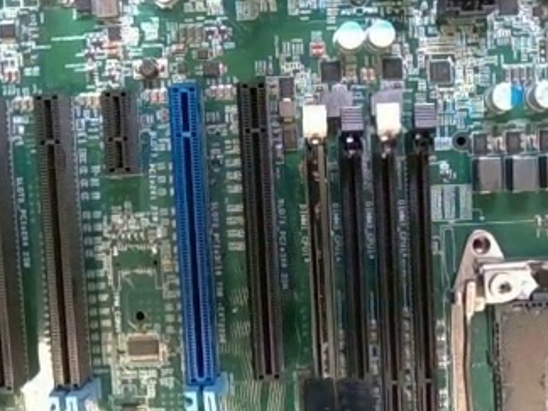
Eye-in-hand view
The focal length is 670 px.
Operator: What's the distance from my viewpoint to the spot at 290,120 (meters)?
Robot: 0.208m or so.
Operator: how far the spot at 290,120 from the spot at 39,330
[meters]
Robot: Best guess: 0.104m.
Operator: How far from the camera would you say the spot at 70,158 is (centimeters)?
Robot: Looks like 20.9cm.
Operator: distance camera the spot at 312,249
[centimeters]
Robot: Approximately 20.9cm.
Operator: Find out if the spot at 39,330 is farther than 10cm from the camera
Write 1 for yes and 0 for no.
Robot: 1
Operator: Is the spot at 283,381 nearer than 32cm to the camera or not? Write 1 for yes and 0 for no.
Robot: 1
